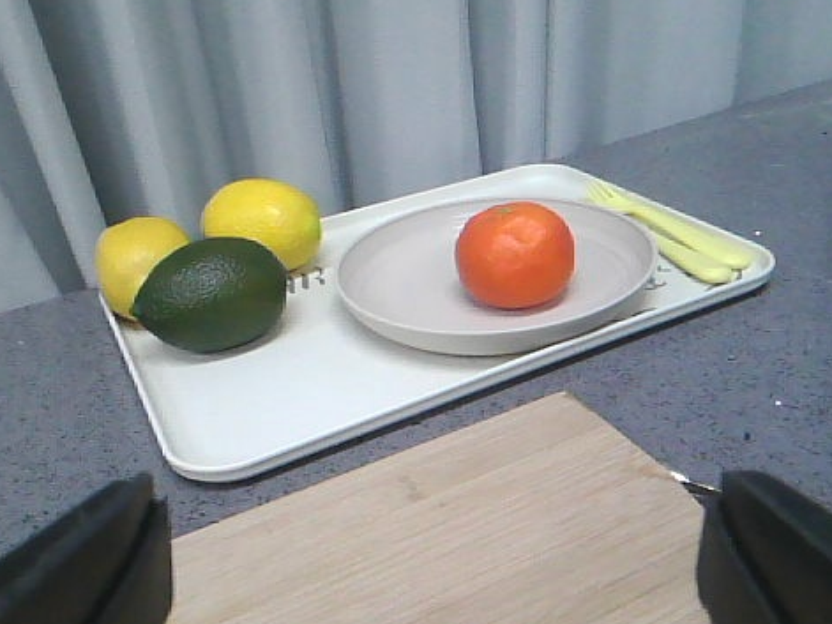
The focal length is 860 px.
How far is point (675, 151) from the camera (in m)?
0.77
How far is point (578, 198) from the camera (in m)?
0.67
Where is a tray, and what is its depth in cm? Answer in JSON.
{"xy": [241, 412], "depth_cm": 45.3}
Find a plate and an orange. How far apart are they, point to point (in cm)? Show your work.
Plate: pixel (398, 278), depth ~ 58.4 cm
Orange: pixel (514, 251), depth ~ 48.6 cm
Offset across the image ~ 7.0 cm
Depth offset = 58.4 - 48.6 = 9.8 cm
Total distance = sqrt(offset across the image**2 + depth offset**2) = sqrt(7.0**2 + 9.8**2) = 12.0 cm
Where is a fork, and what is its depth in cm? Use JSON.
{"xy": [700, 251], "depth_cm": 55.7}
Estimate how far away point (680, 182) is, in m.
0.70
